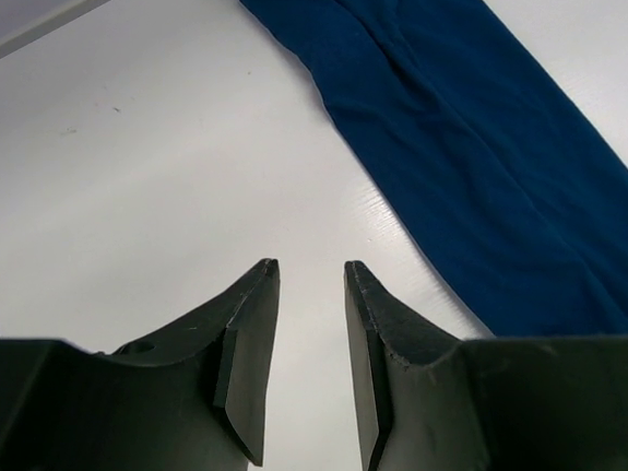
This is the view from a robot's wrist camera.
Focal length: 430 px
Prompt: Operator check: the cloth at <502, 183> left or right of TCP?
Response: Right for the cloth at <502, 183>.

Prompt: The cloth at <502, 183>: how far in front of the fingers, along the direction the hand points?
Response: 163 millimeters along the approach axis.

